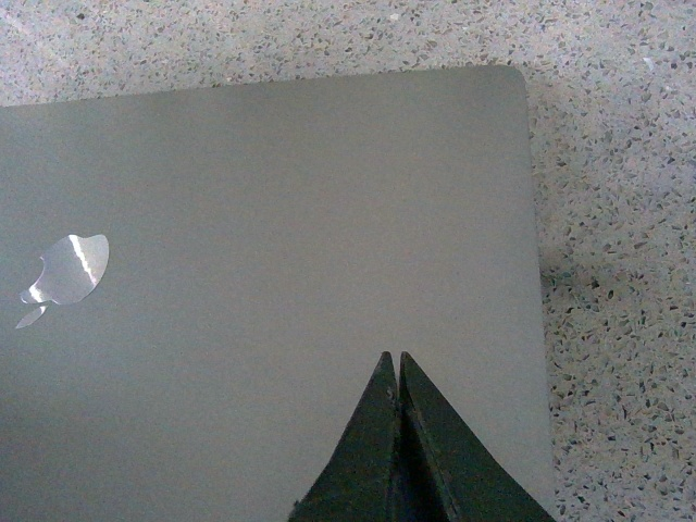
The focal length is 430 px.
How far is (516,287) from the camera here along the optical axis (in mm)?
157

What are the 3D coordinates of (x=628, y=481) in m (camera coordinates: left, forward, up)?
(-0.095, 0.146, -0.073)

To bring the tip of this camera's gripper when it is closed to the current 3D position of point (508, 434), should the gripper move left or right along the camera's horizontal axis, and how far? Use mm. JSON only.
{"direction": "right", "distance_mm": 47}

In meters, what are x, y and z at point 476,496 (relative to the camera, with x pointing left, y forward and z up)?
(-0.018, 0.060, -0.032)

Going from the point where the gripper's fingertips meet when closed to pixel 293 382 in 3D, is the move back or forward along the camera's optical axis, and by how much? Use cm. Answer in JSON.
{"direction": "forward", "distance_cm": 5.7}

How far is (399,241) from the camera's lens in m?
0.164

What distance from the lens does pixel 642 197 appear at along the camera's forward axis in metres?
0.160

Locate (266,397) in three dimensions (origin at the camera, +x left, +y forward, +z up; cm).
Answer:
(3.0, 15.7, -4.8)

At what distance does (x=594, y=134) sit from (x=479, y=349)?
0.097 m

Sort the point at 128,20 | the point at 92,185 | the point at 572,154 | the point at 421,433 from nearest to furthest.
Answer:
the point at 421,433 < the point at 572,154 < the point at 92,185 < the point at 128,20

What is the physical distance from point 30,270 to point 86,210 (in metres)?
0.039

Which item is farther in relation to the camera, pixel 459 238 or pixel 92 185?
pixel 92 185

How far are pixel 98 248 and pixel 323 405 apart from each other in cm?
13.0

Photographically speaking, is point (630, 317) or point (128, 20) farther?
point (128, 20)

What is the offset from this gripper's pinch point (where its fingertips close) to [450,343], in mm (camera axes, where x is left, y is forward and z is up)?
(-28, 53, -5)

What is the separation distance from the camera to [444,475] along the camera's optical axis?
6.3 centimetres

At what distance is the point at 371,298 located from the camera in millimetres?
160

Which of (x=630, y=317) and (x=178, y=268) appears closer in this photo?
(x=630, y=317)

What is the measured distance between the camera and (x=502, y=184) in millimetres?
165

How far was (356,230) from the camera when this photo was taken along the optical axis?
0.169 metres

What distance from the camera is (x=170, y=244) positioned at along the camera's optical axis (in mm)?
188

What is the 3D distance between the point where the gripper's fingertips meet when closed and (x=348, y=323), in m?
0.060

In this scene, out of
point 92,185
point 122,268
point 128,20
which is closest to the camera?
point 122,268

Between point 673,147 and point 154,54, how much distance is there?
0.812ft

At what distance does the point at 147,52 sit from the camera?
233mm

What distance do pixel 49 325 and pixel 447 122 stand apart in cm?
19.5

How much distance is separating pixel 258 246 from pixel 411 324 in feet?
0.226
